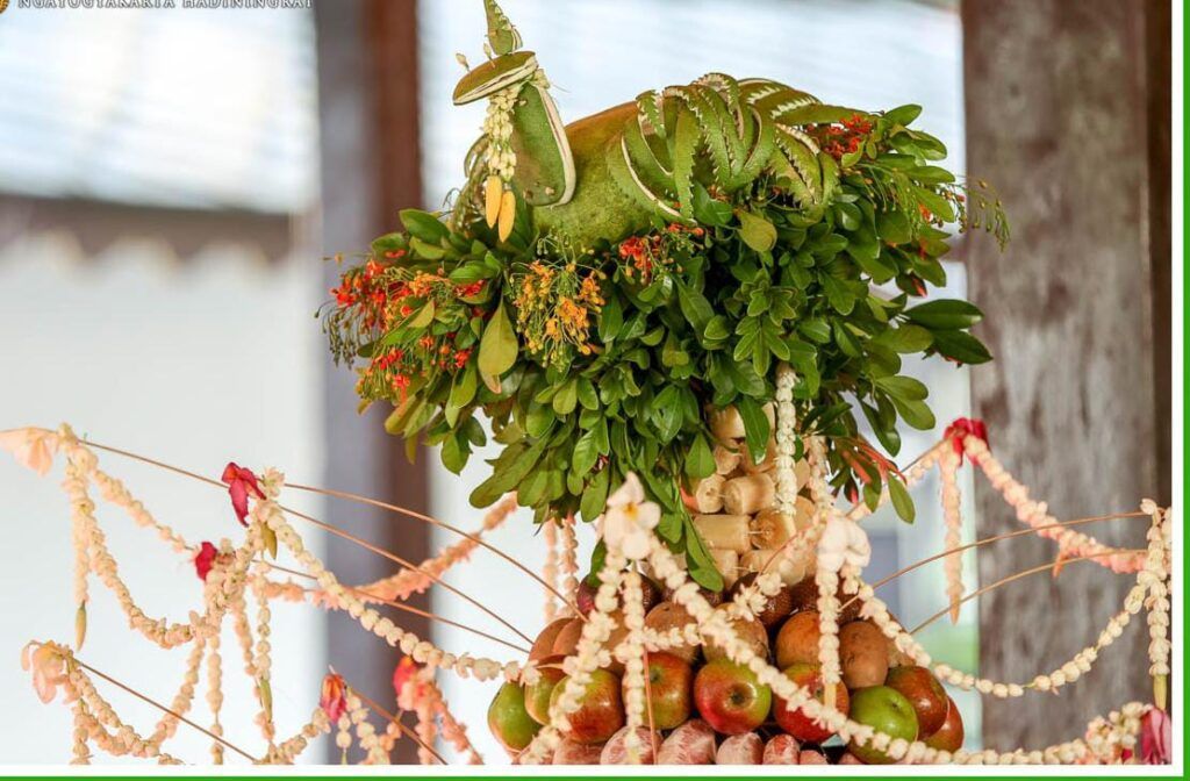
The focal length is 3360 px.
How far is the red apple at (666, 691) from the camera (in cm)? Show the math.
Edge pixels: (668, 652), (668, 730)
True size: about 7.4 cm
Size in the image = 730 - 652 = 78 px
Depth = focal length * true size / size in the image = 3360 * 7.4 / 78 = 318.8 cm
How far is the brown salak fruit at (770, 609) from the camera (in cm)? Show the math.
Edge pixels: (741, 577), (787, 617)
True size: about 6.0 cm
Size in the image = sqrt((787 - 741)^2 + (617 - 577)^2) = 61 px
Depth = focal length * true size / size in the image = 3360 * 6.0 / 61 = 330.5 cm
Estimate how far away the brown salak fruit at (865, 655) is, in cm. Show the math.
Edge pixels: (864, 620), (864, 688)
True size: about 6.5 cm
Size in the image = 688 - 620 = 68 px
Depth = focal length * true size / size in the image = 3360 * 6.5 / 68 = 321.2 cm
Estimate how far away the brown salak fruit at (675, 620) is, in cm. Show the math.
Edge pixels: (653, 607), (696, 659)
True size: about 6.5 cm
Size in the image = sqrt((696 - 653)^2 + (659 - 607)^2) = 67 px
Depth = focal length * true size / size in the image = 3360 * 6.5 / 67 = 326.0 cm
